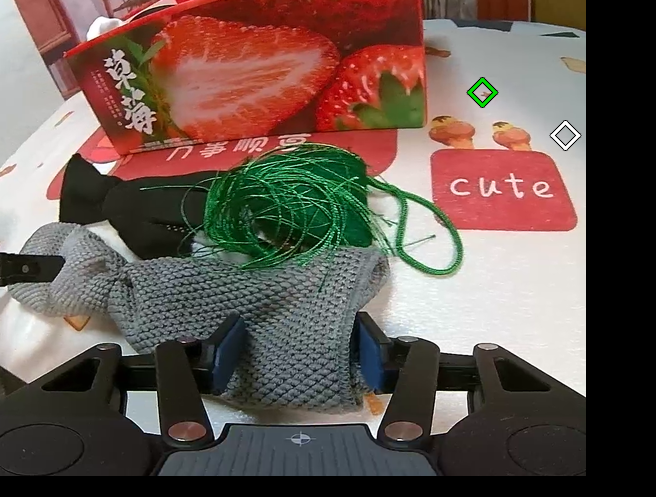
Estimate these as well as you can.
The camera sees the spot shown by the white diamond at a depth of 23 cm.
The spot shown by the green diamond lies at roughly 29 cm from the camera.
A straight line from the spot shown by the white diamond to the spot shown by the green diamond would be 9 cm long.
